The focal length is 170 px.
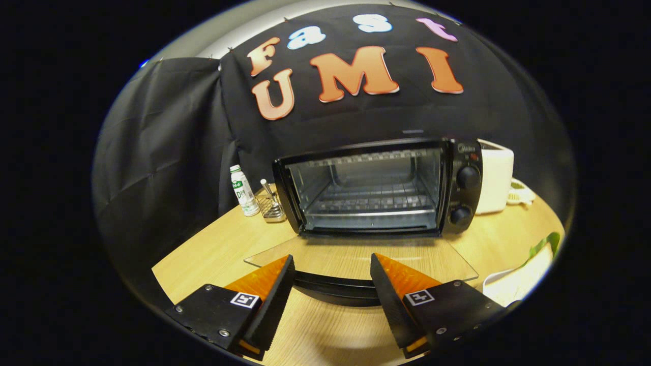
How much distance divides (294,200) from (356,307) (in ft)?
0.686

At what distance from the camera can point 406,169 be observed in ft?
1.322

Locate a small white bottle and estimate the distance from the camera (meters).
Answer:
(243, 190), 0.432 meters

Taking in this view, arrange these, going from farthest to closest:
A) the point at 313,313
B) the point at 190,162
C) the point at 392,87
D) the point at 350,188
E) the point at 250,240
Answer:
the point at 190,162, the point at 392,87, the point at 350,188, the point at 250,240, the point at 313,313

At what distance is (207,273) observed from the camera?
0.786 feet

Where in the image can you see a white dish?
[513, 284]

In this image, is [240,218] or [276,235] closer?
[276,235]

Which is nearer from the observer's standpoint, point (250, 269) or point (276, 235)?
point (250, 269)

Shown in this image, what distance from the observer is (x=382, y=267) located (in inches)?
4.43

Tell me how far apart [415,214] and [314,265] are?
0.194m

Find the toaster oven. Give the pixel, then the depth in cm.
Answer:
(374,186), 39.8 cm

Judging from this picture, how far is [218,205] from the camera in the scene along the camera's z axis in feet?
2.680

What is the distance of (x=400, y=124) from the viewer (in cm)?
56.7

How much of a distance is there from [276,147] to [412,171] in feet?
2.218

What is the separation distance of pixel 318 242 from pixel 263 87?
2.934ft

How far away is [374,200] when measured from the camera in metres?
0.340

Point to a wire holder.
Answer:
(271,206)

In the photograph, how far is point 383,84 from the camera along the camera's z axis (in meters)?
0.507

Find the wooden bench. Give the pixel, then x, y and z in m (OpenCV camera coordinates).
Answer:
(203,259), at (-0.317, 0.199, 0.286)

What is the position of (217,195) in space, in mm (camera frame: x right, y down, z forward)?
(-664, 38, 811)

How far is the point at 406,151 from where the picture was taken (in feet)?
0.626

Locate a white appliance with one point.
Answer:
[496, 175]

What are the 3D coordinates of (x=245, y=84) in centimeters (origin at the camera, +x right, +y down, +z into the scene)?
(-49.8, -71.0, 68.2)
